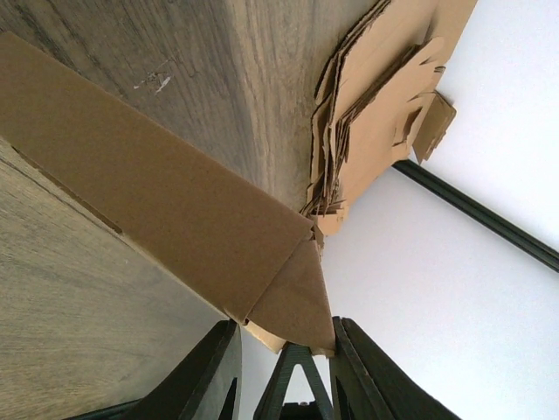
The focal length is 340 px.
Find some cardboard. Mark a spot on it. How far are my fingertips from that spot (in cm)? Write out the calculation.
Where the fingertips would meet: pixel (285, 337), depth ≈ 9.5 cm
Cardboard: pixel (230, 241), depth ≈ 9.1 cm
Forward = object depth - fingertip depth = 9.1 - 9.5 = -0.4 cm
Right of the fingertips ≈ -1.5 cm
Down from the fingertips ≈ -2.7 cm
Total distance = √(forward² + right² + down²) = √((-0.4)² + (-1.5)² + (-2.7)²) = 3.1 cm
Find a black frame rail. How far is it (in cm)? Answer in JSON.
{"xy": [468, 206], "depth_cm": 83.7}
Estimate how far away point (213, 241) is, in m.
0.090
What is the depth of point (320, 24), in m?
0.285
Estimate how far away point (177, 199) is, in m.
0.095
